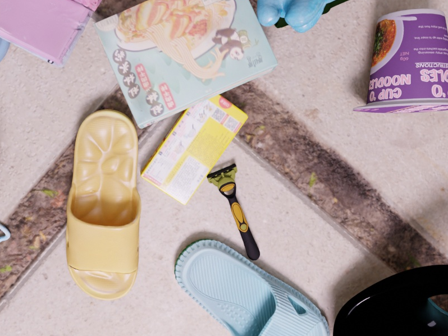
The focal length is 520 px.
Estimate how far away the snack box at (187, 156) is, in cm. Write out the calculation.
Opposite edges: (225, 98), (160, 190)
Real size ≈ 15.3 cm
Size in pixels = √((225 − 160)² + (190 − 98)²) = 113 px
Depth = focal length × real size / size in pixels = 520 × 15.3 / 113 = 70.4 cm
